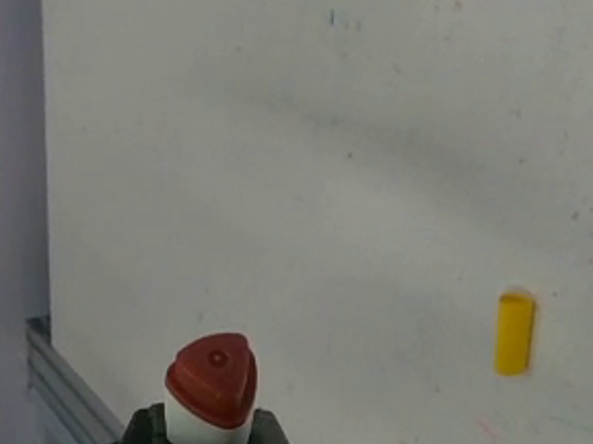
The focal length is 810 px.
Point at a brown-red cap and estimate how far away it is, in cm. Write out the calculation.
Pixel: (213, 375)
Edge pixels: (167, 382), (256, 382)
Size in pixels = 256 - 167 = 89 px
Physical size ≈ 1.3 cm
Distance from the camera = focal length · physical size / size in pixels = 810 · 1.3 / 89 = 11.8 cm
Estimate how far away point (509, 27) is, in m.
0.300
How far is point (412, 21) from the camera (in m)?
0.339
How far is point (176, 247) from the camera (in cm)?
55.0
